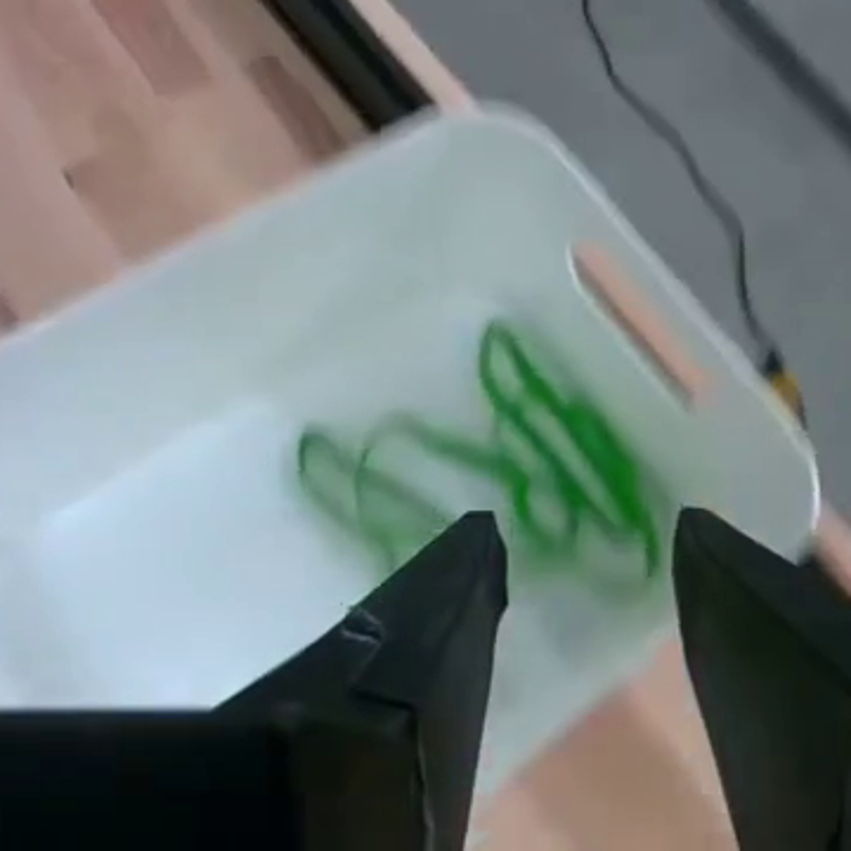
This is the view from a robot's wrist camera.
The side offset from the fingertips to the white basket at 55,547 works out to 14.6 cm to the left.
Moving straight along its axis, the tool tip reaches the level of the white basket at 55,547 after 9.5 cm.
